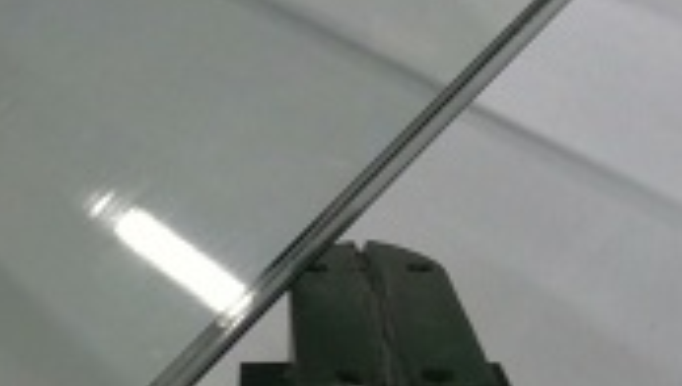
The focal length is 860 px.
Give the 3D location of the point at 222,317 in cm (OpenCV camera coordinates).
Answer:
(-1.8, 1.9, 12.9)

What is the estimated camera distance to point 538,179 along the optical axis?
0.492 ft

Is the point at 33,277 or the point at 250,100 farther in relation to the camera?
the point at 250,100

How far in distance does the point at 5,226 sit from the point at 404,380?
108mm

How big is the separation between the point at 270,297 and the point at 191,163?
0.143 ft

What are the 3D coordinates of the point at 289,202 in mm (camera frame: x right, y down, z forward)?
(-9, 2, 153)

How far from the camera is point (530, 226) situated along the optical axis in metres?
0.14

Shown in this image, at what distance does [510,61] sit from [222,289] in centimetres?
7.4

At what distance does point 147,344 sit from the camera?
5.41 inches

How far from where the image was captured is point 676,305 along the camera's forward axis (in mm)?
130

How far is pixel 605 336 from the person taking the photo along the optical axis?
129 mm

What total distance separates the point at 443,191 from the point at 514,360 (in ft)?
0.12

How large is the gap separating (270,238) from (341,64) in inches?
1.89

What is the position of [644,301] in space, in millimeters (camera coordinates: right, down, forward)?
(46, 17, 131)

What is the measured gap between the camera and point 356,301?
0.09 metres

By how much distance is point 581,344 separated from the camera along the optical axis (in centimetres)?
12.8

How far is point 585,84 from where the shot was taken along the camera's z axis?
0.16 metres

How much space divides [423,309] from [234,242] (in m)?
0.06

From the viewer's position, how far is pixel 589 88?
0.16 m
